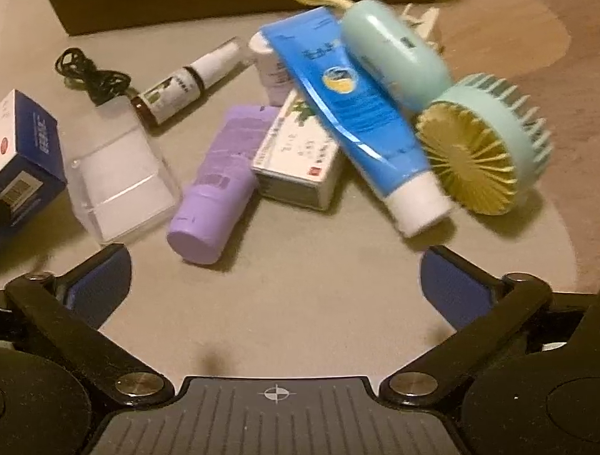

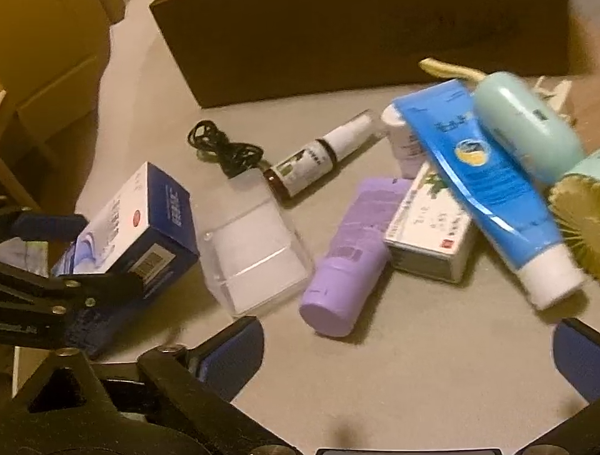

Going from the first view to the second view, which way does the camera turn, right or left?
left
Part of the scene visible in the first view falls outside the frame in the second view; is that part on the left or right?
right
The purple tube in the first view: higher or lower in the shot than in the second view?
higher
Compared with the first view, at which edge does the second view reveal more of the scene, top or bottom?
top
